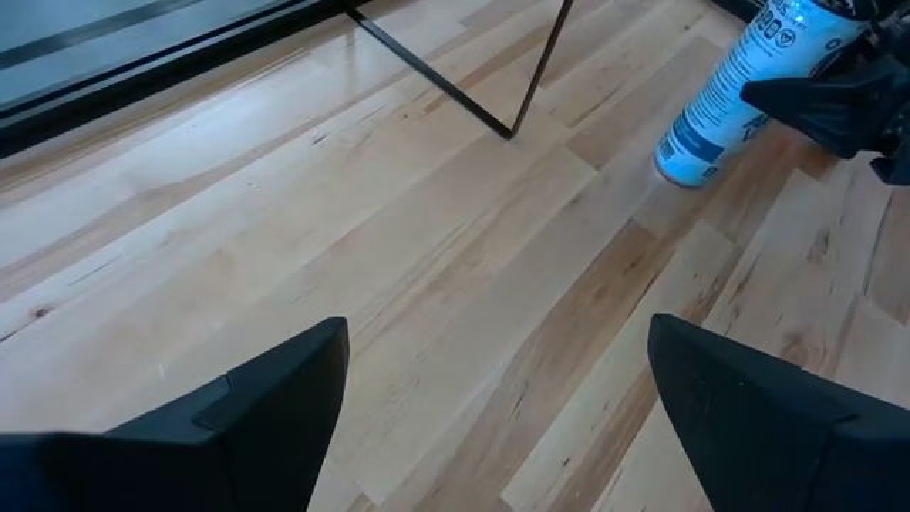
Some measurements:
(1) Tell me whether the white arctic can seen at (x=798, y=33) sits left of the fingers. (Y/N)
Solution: N
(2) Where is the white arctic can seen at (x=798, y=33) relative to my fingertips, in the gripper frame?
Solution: right 19.8 centimeters, up 9.1 centimeters and forward 21.5 centimeters
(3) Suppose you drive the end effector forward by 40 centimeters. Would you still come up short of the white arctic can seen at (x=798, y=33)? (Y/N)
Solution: N
